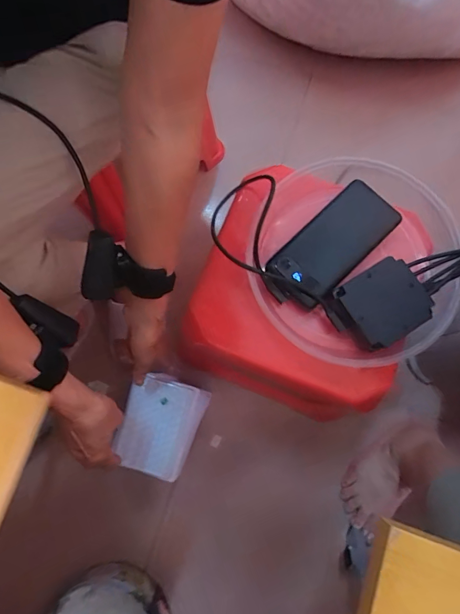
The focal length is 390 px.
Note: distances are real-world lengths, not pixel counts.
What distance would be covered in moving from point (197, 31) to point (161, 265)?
21.1 centimetres

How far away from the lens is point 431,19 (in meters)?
0.595

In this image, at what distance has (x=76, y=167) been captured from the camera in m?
0.361

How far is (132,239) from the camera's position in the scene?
389mm

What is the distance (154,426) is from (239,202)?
0.327 m

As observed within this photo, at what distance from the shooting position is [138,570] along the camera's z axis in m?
0.631

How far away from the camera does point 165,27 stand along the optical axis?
0.784 ft

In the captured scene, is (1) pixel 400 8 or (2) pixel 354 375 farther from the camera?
(1) pixel 400 8

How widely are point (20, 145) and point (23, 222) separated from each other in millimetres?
71

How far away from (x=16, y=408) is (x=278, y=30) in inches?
32.56

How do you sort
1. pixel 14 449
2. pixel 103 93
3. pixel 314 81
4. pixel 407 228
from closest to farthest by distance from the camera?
1. pixel 14 449
2. pixel 103 93
3. pixel 407 228
4. pixel 314 81

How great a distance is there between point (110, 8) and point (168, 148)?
5.31 inches

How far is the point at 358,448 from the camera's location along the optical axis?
745 millimetres

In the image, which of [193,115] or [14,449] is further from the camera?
[193,115]

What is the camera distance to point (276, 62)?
0.764 m

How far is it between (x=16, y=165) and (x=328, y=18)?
58.9 centimetres

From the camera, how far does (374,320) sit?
0.395 meters

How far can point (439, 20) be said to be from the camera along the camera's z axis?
598 mm

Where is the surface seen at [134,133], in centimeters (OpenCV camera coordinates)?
(-8.2, -14.8, 32.0)

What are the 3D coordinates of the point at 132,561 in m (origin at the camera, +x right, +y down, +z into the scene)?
(-0.161, 0.416, 0.647)

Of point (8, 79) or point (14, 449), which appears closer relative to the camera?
point (14, 449)

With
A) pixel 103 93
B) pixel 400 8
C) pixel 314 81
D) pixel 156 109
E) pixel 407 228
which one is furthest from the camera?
pixel 314 81

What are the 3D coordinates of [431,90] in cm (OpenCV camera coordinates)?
(41.6, -44.8, 79.1)
